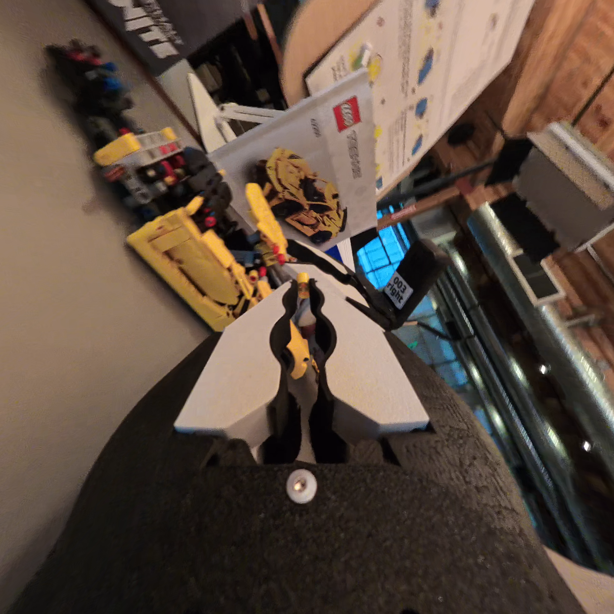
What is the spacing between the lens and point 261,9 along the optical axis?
46.67 inches

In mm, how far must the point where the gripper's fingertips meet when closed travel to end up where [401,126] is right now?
401

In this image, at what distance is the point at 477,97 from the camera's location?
385.3 cm

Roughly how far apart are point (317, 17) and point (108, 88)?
206mm

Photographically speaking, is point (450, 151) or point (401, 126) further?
point (450, 151)

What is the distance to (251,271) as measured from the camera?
19.2cm

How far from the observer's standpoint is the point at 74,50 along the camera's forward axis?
0.14 metres

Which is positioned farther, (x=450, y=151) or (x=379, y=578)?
(x=450, y=151)

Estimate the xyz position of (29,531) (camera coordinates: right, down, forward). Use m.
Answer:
(-0.084, 0.068, 0.078)

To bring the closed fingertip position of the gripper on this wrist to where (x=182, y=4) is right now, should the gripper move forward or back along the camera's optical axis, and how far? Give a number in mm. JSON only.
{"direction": "forward", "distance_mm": 58}

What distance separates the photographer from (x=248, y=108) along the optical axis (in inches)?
13.92

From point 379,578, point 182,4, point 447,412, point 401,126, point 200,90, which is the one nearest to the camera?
point 379,578

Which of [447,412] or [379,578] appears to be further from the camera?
[447,412]

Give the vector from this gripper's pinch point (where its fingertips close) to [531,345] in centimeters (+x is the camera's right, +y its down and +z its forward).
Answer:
(373.2, 65.9, 412.1)

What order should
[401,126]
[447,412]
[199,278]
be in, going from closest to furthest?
[447,412] < [199,278] < [401,126]

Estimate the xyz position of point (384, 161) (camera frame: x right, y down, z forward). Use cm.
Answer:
(13.6, -25.3, 45.0)

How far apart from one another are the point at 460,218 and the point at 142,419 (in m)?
5.88

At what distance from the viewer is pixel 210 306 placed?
6.81 inches

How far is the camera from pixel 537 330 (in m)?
3.16

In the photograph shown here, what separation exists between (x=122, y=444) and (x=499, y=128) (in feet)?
13.50

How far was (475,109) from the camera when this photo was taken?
399.4 cm

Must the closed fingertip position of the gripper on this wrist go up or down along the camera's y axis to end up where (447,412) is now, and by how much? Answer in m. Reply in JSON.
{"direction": "down", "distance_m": 0.042}

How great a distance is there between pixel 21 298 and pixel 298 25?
0.981ft

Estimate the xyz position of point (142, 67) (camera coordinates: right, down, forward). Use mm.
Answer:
(-153, -222, 239)

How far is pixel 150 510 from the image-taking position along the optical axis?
0.152ft

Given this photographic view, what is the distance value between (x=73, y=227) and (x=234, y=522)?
0.15m

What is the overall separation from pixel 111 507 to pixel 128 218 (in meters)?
0.16
